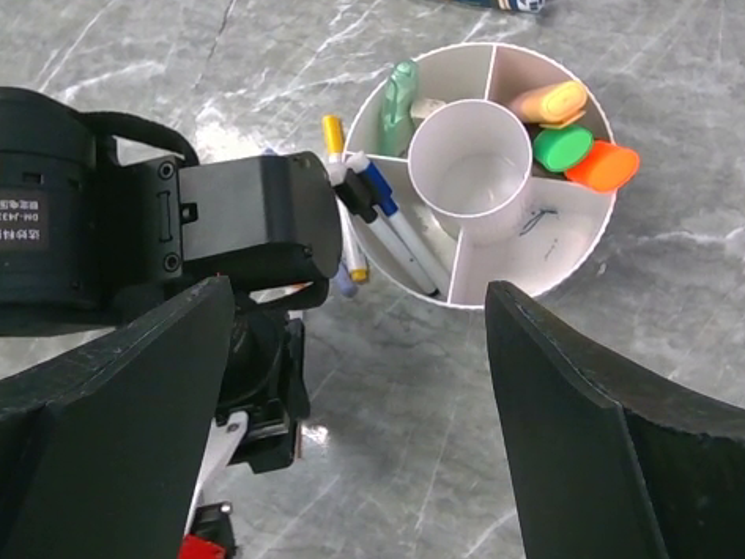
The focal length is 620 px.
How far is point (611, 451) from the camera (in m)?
0.068
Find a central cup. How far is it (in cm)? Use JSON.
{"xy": [471, 151], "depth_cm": 39.3}
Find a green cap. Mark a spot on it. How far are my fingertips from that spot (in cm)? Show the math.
Where the fingertips would meet: pixel (354, 292), depth ≈ 14.9 cm
Green cap: pixel (559, 148), depth ≈ 29.7 cm
Ahead = object depth - fingertip depth = 29.7 - 14.9 = 14.8 cm
Right of the fingertips ≈ 9.3 cm
Down from the fingertips ≈ -5.1 cm
Total distance = √(ahead² + right² + down²) = √(14.8² + 9.3² + (-5.1)²) = 18.2 cm
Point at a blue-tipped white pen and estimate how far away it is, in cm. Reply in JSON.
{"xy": [363, 167], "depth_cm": 34.6}
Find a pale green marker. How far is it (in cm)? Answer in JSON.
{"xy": [402, 85], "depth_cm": 34.7}
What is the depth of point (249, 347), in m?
0.318
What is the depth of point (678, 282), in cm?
38.8
